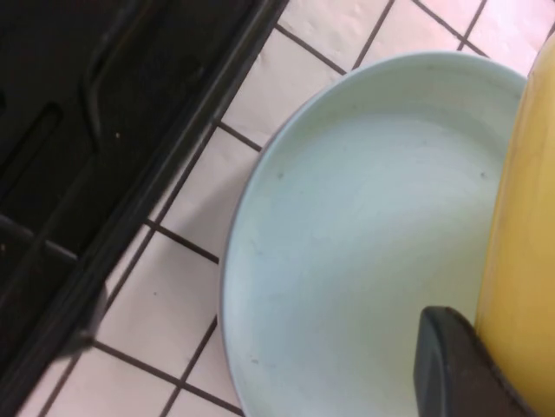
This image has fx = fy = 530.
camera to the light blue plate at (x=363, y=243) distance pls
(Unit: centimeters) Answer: 22.5 centimeters
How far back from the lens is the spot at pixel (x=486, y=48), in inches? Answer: 10.2 inches
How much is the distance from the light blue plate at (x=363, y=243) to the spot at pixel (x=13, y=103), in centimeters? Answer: 14.3 centimeters
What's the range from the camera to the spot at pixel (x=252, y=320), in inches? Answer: 8.0 inches
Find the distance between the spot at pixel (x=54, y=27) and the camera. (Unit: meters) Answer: 0.186 meters
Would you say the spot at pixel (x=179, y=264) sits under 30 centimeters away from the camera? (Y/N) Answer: Y
